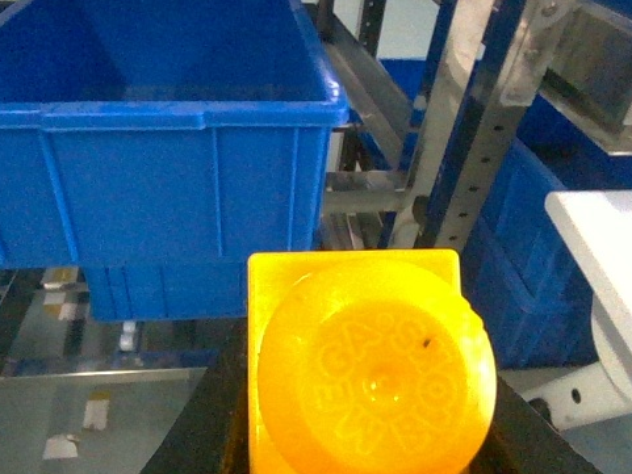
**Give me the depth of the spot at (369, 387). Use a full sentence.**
The estimated depth of the spot at (369, 387) from the camera is 6.7 cm.

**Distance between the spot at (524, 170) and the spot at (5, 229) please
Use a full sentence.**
Between the spot at (524, 170) and the spot at (5, 229), the distance is 63.1 cm.

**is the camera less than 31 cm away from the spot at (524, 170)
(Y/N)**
N

